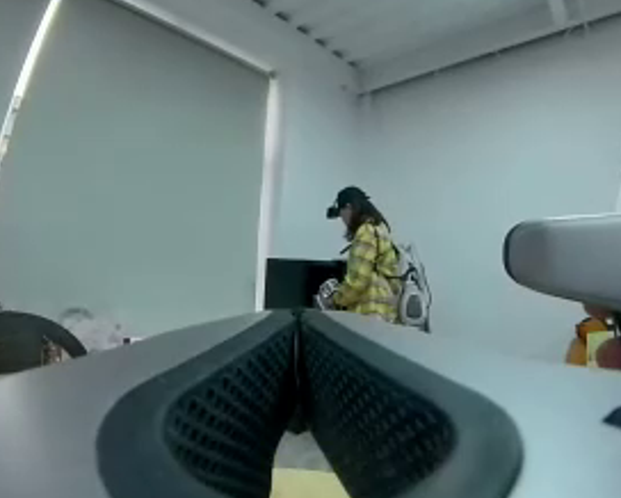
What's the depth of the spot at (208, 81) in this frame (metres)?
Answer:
approximately 2.487 m
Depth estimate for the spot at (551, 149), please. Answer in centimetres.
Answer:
approximately 247.8 cm
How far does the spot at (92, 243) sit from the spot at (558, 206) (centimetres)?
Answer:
approximately 341.6 cm
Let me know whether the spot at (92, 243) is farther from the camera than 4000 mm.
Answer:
no
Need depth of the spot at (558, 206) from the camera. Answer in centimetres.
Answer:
approximately 248.0 cm
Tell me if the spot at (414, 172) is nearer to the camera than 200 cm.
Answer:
no
